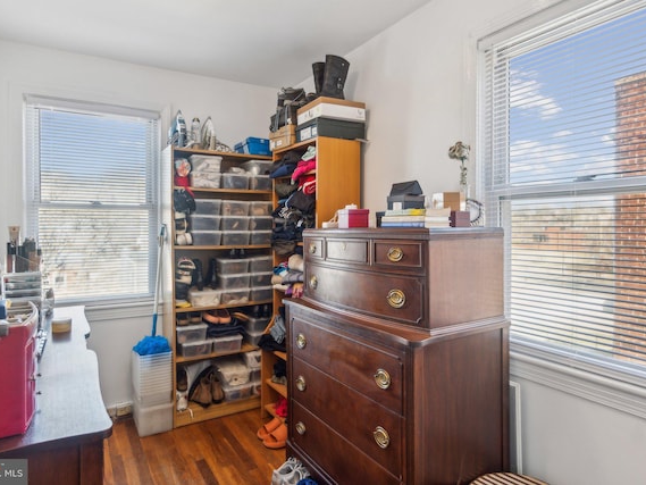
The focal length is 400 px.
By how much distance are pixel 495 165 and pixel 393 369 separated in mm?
1051

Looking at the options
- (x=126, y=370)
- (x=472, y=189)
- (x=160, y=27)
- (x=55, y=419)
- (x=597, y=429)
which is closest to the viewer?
(x=55, y=419)

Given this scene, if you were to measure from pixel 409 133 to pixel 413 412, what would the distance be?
1496 millimetres

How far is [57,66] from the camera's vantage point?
8.80 feet

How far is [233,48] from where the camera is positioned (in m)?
2.66

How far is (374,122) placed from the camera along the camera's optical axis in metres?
2.52

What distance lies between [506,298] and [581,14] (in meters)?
1.14

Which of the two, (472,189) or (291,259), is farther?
(291,259)

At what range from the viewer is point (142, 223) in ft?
10.1

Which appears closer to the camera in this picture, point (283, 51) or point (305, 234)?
point (305, 234)

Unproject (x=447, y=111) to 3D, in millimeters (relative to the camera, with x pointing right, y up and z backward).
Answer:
(623, 652, -2014)

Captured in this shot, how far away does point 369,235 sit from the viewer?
1.57 metres

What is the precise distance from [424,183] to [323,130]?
72 cm

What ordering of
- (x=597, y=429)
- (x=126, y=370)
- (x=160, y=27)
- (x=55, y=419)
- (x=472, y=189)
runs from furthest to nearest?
(x=126, y=370) → (x=160, y=27) → (x=472, y=189) → (x=597, y=429) → (x=55, y=419)

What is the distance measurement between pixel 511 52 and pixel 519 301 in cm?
108

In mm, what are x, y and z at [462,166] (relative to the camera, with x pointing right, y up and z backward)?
(644, 351, -1863)

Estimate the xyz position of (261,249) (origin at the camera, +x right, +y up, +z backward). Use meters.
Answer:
(-0.52, -0.06, -3.36)

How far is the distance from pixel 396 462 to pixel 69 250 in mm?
2629

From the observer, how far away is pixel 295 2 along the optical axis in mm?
2098

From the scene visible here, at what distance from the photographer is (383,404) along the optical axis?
1441 mm

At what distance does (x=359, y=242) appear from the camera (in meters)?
1.63

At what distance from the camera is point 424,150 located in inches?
84.7

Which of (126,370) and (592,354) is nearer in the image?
(592,354)
